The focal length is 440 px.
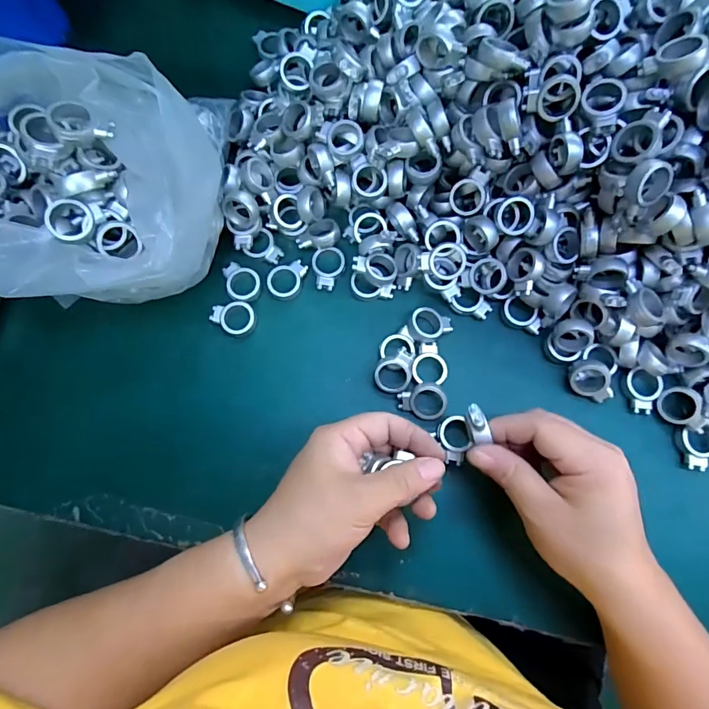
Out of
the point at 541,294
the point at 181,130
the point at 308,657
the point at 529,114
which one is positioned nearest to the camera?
the point at 308,657

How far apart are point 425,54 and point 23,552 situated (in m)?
1.392

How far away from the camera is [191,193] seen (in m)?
0.268

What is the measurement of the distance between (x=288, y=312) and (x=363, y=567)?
0.191 metres

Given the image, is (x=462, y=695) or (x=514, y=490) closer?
(x=462, y=695)

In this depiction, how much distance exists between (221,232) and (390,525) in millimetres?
238

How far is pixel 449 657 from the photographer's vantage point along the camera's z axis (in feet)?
0.866

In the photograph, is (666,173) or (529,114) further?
(529,114)

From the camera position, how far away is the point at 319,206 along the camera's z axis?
13.53 inches

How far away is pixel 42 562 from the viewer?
3.688 ft

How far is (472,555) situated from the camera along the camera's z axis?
304mm

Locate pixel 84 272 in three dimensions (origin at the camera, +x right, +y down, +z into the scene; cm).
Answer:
(-15.5, -4.7, 25.3)

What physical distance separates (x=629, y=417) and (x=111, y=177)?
38.4 cm

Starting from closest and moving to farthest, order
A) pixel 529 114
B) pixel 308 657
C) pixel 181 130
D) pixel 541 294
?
pixel 308 657
pixel 181 130
pixel 529 114
pixel 541 294

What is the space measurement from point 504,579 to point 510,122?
0.303 m

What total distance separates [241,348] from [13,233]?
152 mm

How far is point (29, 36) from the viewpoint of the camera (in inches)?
13.64

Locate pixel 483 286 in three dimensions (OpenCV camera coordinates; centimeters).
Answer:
(9.7, -5.1, 33.3)

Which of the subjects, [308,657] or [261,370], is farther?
[261,370]

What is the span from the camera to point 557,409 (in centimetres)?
33.0

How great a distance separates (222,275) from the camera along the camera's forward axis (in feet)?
1.111

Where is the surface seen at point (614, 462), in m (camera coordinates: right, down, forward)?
(0.135, 0.056, 0.230)

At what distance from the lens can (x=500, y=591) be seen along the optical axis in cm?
29.9
